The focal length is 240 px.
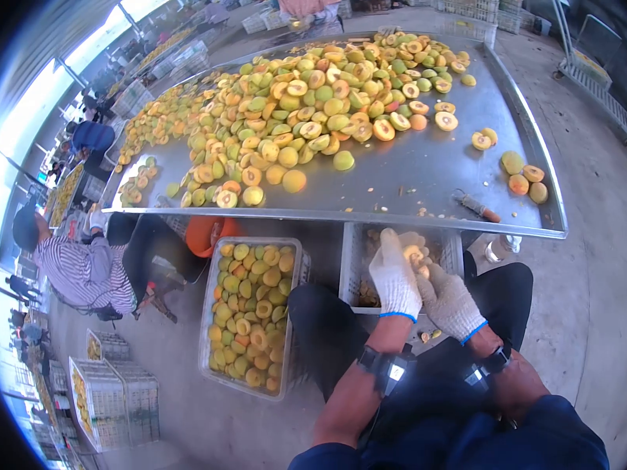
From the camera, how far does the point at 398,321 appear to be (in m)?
0.32

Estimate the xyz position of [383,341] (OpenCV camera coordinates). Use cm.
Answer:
(10.0, 15.8, 32.1)

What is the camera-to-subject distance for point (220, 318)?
0.78m

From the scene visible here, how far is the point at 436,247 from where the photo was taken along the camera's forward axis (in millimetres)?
885

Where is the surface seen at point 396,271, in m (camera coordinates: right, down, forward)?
(0.121, 0.054, 0.337)

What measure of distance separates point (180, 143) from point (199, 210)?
0.63 meters

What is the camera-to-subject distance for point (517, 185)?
484 mm

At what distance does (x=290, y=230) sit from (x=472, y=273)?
2.592 ft

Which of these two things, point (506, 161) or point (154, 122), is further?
point (154, 122)

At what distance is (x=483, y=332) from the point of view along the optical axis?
0.28 metres

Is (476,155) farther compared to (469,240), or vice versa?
(469,240)

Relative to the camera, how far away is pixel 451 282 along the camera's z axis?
1.056ft

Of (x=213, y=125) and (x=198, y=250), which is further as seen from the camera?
(x=198, y=250)

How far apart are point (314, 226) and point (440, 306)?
0.78 m

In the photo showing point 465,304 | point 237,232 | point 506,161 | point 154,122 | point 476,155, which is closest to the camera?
point 465,304

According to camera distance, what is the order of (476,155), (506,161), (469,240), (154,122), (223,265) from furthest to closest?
(154,122) → (223,265) → (469,240) → (476,155) → (506,161)

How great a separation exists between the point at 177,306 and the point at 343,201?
3.697 feet

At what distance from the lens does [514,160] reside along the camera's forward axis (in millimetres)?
482

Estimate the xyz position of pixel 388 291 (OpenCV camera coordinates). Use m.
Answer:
(0.109, 0.083, 0.336)

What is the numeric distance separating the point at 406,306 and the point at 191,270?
115.6cm

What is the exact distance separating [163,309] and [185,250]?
0.37 meters

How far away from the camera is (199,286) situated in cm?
115.2

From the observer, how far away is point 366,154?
2.173ft
